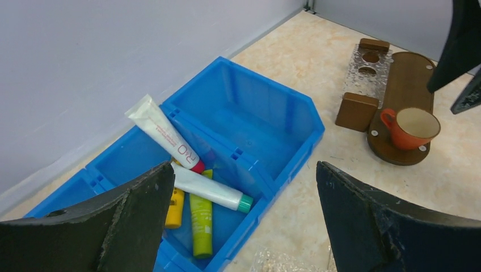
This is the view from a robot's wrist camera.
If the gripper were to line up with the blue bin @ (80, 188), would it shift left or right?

left

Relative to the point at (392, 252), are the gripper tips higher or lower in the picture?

higher

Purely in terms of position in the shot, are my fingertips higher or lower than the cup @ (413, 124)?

lower

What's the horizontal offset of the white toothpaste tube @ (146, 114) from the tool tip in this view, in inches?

left by 6.2in

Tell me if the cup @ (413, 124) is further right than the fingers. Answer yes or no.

yes

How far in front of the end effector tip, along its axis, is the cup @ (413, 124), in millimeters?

179mm

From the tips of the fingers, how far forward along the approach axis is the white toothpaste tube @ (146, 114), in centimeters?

19.6cm

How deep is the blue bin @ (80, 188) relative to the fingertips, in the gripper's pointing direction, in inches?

3.5in

